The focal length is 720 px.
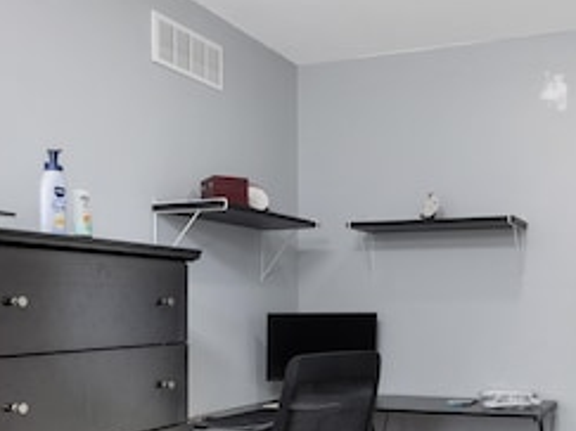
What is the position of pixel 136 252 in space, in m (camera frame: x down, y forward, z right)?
(0.12, 2.18, -0.42)

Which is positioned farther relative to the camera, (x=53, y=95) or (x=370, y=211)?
(x=370, y=211)

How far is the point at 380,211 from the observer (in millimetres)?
3686

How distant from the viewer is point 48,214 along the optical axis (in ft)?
7.21

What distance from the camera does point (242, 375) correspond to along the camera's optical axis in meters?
3.34

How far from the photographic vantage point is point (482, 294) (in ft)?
11.1

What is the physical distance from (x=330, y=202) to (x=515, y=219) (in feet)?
3.35

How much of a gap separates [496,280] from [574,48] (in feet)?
3.74

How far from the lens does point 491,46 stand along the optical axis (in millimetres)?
3497

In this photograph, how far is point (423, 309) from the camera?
353 cm

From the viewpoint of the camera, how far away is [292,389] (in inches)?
98.3

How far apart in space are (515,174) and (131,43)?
176 cm

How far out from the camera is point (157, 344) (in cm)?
225

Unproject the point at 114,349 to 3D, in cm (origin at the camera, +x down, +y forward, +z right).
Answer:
(38, 210, -47)

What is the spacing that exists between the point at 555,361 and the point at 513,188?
0.85 m

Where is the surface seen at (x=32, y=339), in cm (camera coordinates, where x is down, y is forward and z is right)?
(31, 186, -60)

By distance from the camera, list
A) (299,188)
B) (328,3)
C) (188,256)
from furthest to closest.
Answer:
(299,188) → (328,3) → (188,256)

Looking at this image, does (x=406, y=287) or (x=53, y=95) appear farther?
(x=406, y=287)

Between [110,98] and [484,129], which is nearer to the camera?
[110,98]

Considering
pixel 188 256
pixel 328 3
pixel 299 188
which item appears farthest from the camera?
pixel 299 188

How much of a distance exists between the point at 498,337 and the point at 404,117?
1210 mm

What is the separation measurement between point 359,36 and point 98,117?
1.39 meters

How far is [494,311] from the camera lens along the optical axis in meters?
3.35
